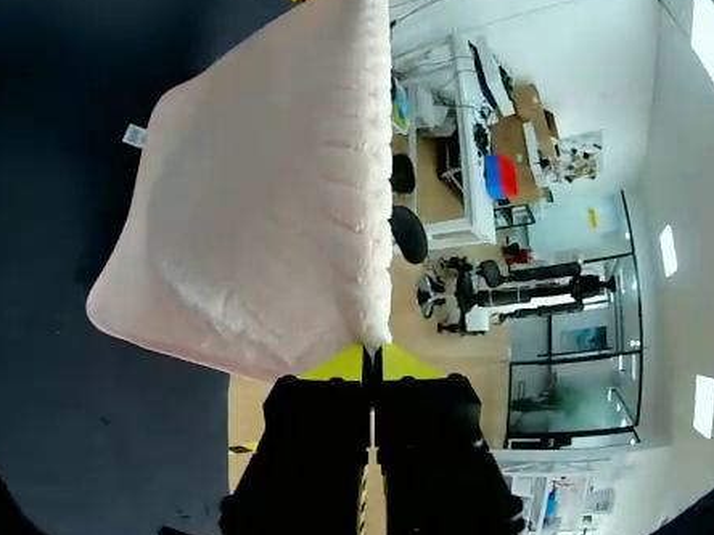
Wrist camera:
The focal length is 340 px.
Seen from the camera, of pixel (x=557, y=0) and pixel (x=94, y=180) the further one is pixel (x=557, y=0).
From the lens, pixel (x=158, y=400) is about 1.3 feet away.
The estimated depth of pixel (x=623, y=283) from the camera is 12.3 feet.
The distance from the camera to pixel (x=439, y=299) comes out to 8.8 feet.
Judging by eye, pixel (x=463, y=285) is 8.5 feet from the camera.
The estimated depth of pixel (x=430, y=330) from the camera is 8.7 feet.
The estimated distance from pixel (x=557, y=0) to pixel (x=439, y=299) is 8.4 feet.
